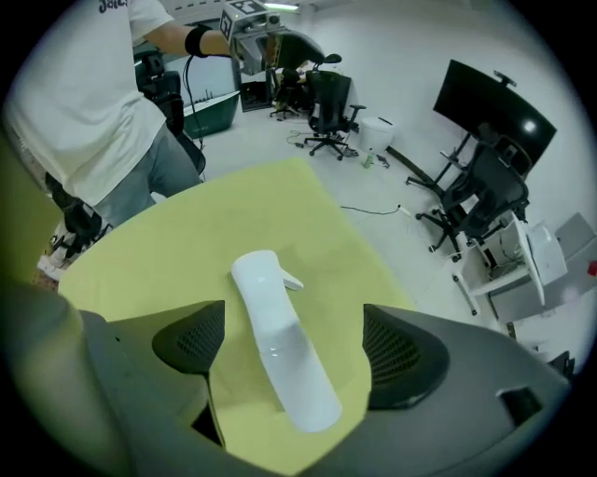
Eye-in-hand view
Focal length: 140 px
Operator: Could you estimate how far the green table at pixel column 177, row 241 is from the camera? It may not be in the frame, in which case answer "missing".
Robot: approx. 0.214m
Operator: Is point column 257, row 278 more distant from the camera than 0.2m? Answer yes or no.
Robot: no
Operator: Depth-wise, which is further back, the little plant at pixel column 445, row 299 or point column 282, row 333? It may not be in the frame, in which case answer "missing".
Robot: missing
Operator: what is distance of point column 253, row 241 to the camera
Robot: approx. 0.223m
